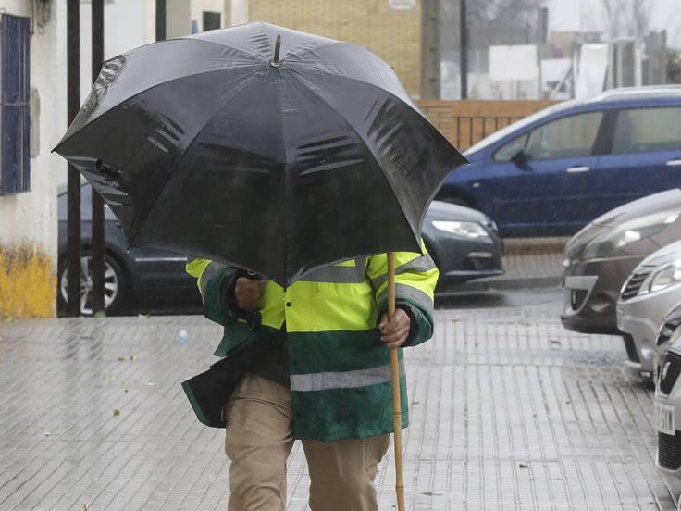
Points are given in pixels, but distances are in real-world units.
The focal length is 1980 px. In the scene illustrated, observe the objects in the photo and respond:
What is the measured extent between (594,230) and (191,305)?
20.9ft

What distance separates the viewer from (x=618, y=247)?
1311 centimetres

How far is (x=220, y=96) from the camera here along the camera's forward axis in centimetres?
561

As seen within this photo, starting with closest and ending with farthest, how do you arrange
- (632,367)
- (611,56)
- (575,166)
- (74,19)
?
(632,367) < (74,19) < (575,166) < (611,56)

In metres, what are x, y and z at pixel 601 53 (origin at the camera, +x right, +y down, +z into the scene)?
(6.07, -4.70, 46.04)

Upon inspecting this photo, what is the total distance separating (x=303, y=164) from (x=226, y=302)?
61 centimetres

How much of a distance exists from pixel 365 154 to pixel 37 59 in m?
12.6

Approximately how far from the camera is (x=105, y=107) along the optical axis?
5.65 m

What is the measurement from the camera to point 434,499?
827 centimetres

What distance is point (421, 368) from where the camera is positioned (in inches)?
496

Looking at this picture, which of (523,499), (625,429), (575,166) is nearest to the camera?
(523,499)

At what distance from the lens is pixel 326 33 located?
51.3m

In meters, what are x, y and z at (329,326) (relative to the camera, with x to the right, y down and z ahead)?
(-0.03, 0.21, 5.90)

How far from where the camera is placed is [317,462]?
19.9ft

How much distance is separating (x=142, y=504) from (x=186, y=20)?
20639 millimetres

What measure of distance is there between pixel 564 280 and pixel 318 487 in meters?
7.49

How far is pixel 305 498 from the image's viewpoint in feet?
27.2

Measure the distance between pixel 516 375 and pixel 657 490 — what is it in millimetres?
3935

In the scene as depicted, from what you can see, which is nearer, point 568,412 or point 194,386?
point 194,386

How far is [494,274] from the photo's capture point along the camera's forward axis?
18238 mm

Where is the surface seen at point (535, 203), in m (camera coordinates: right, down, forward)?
(2.09, -0.56, 21.22)

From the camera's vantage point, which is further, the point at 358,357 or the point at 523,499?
the point at 523,499

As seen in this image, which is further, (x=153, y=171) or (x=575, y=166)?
(x=575, y=166)
